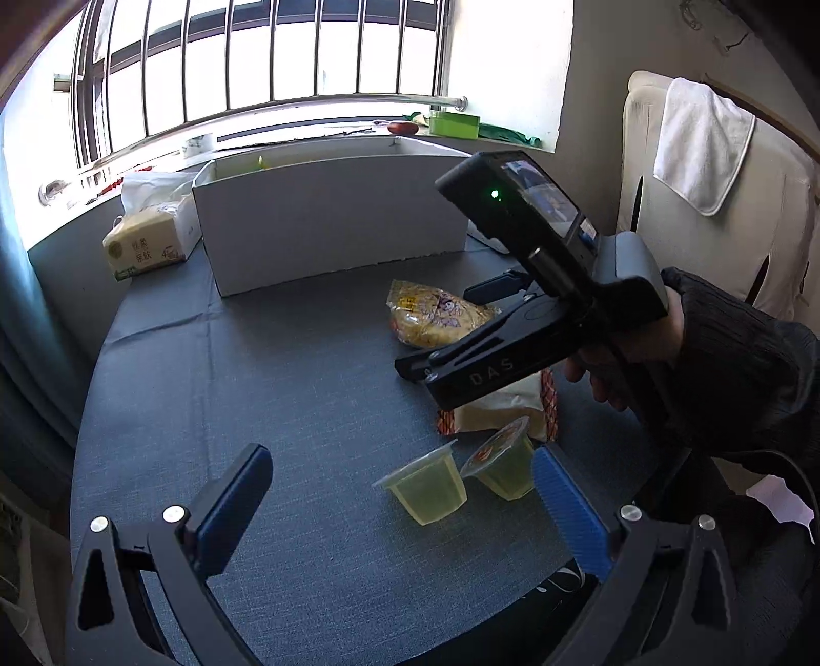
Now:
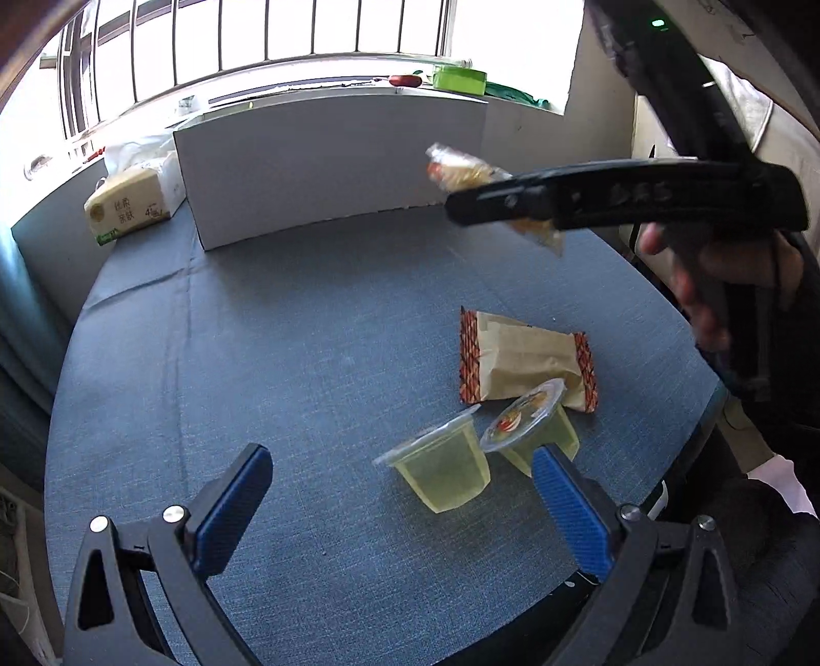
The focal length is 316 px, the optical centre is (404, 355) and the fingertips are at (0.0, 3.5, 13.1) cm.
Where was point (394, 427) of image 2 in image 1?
[390, 457]
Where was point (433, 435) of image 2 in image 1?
[419, 462]
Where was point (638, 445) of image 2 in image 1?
[608, 468]
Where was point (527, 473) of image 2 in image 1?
[501, 494]
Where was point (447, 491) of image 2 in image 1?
[431, 508]
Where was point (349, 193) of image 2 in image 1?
[352, 247]
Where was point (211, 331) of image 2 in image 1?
[232, 374]
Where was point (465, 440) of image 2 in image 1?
[446, 467]
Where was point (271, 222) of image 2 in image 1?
[283, 272]
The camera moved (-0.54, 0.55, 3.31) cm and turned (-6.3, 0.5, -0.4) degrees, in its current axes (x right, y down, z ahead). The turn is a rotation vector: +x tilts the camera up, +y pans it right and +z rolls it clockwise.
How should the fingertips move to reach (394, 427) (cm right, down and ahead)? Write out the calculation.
Same point in image 1: (390, 457)
Lens distortion: small
With the camera's turn undone = (390, 457) rotated by (6.3, -0.5, 0.4) degrees = (387, 420)
Shift in x = 387 - 394 = -7 px, too small to triangulate
Estimated depth ≈ 14.8 cm
Right of the camera = (x - centre x) * depth / focal length = (394 - 404) * 14.8 / 316 = -0.5 cm
Down from the camera = (y - centre y) * depth / focal length = (427 - 355) * 14.8 / 316 = 3.4 cm
Offset = (right, down, depth) - fingertips = (-0.5, 3.4, 14.8) - (0.0, 3.5, 13.1) = (-0.5, -0.1, 1.7) cm
Would closing now pinch that exact spot? no
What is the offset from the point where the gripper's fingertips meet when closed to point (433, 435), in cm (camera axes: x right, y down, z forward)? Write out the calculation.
Same point in image 1: (419, 462)
Lens distortion: small
With the camera's turn undone = (419, 462) rotated by (6.3, -0.5, 0.4) degrees = (415, 425)
Shift in x = 415 - 433 = -18 px
Pixels from centre = 415 - 404 = 11 px
Depth = (focal length * move right - pixels from centre * move ahead) / shift = (316 * (-0.54) - 11 * 3.31) / (-18) = (-170.64 - 36.41) / (-18) = -207.05 / (-18) = 11.5 cm
Right of the camera = (x - centre x) * depth / focal length = (433 - 404) * 11.5 / 316 = 1.1 cm
Down from the camera = (y - centre y) * depth / focal length = (435 - 355) * 11.5 / 316 = 2.9 cm
Offset = (right, down, depth) - fingertips = (1.1, 2.9, 11.5) - (0.0, 3.5, 13.1) = (1.1, -0.6, -1.6) cm
Would closing now pinch that exact spot? yes
